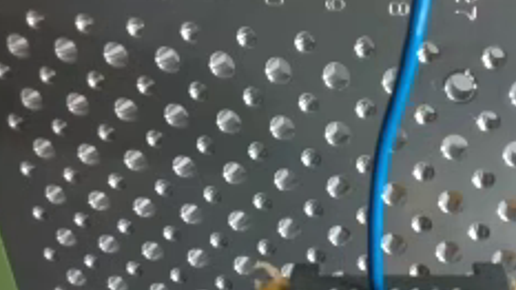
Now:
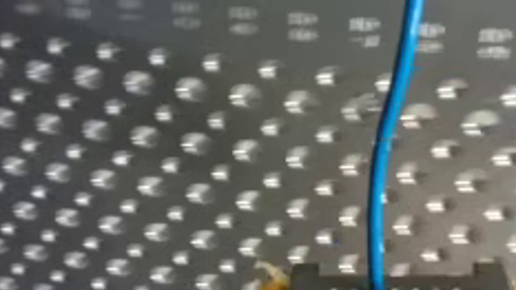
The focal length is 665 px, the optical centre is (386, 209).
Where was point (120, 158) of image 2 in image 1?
[196, 143]
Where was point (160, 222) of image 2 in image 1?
[236, 210]
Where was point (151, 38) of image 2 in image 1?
[232, 16]
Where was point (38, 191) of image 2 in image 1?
[111, 180]
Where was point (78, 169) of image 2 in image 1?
[149, 157]
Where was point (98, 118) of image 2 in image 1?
[171, 103]
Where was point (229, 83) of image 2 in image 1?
[313, 60]
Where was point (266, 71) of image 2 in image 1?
[353, 47]
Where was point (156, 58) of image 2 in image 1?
[236, 37]
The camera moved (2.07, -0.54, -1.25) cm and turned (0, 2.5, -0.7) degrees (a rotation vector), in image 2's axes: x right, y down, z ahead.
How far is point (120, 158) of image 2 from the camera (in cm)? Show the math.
In image 1: (196, 143)
Lens distortion: small
Corrected for the turn = (196, 143) rotated by (0, -2.5, 0.7) degrees = (165, 140)
Disparity in x = 165 - 120 = 45 px
Pixels from centre = 165 - 386 = -221 px
Depth = (focal length * move right - pixels from centre * move ahead) / disparity = (665 * 2.07 - (-221) * (-1.25)) / 45 = (1376.55 - 276.25) / 45 = 1100.3 / 45 = 24.5 cm
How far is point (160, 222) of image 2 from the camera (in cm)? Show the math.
In image 1: (236, 210)
Lens distortion: small
Corrected for the turn = (236, 210) rotated by (0, -2.5, 0.7) degrees = (205, 208)
Disparity in x = 205 - 160 = 45 px
Pixels from centre = 205 - 386 = -181 px
Depth = (focal length * move right - pixels from centre * move ahead) / disparity = (665 * 2.07 - (-181) * (-1.25)) / 45 = (1376.55 - 226.25) / 45 = 1150.3 / 45 = 25.6 cm
